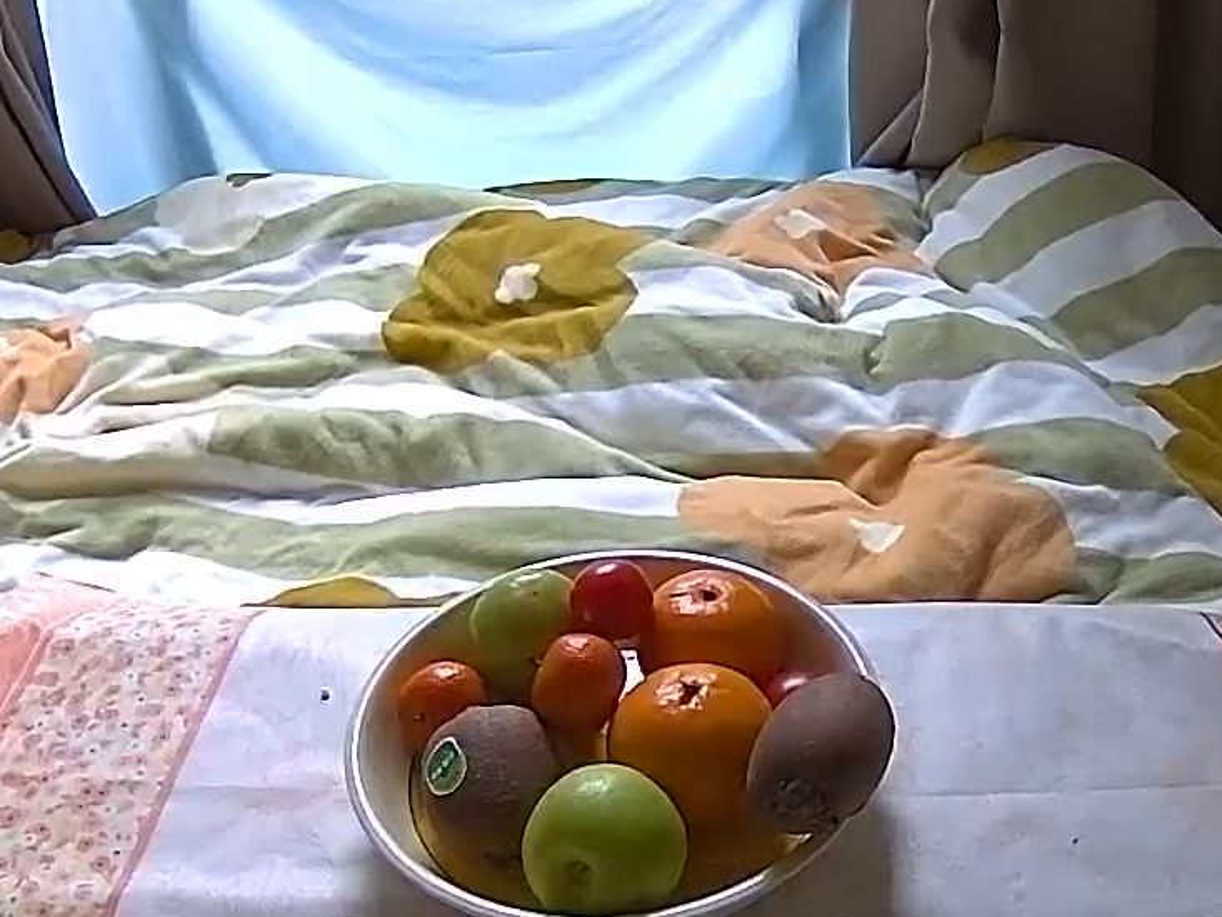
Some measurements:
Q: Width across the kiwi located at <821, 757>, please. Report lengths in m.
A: 0.041m.
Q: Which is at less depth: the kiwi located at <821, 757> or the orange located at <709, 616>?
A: The kiwi.
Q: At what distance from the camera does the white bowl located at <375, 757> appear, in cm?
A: 45.2cm.
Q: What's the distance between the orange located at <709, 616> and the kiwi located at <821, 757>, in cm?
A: 10.2cm.
